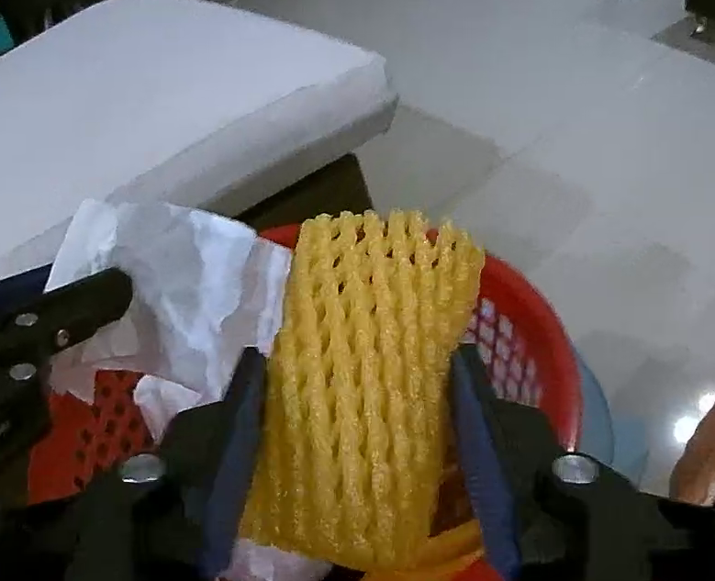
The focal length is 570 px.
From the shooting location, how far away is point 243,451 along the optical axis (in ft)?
0.315

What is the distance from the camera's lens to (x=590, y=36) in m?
1.308

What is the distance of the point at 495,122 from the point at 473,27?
0.541 meters

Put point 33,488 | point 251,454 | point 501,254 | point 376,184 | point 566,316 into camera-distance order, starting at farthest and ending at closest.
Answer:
point 376,184 → point 501,254 → point 566,316 → point 33,488 → point 251,454

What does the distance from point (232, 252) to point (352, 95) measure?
14.02 inches

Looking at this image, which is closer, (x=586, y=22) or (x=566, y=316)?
(x=566, y=316)

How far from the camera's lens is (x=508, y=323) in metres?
0.226

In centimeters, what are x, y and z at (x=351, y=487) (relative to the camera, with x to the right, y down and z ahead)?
(-0.1, 4.0, 11.1)

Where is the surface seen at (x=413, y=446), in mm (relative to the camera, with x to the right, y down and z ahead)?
(12, 33, 115)

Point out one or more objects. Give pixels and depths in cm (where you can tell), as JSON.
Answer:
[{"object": "yellow foam net", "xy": [374, 358]}, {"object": "basket", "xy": [558, 349], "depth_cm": 19.2}]

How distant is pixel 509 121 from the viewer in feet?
3.664

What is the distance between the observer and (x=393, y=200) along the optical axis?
1033mm

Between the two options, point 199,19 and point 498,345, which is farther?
point 199,19

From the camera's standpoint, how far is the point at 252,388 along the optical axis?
110 millimetres

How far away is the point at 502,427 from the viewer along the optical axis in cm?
9.1

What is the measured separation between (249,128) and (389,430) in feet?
1.289

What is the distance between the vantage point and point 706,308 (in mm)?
708

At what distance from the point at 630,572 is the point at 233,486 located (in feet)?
0.197
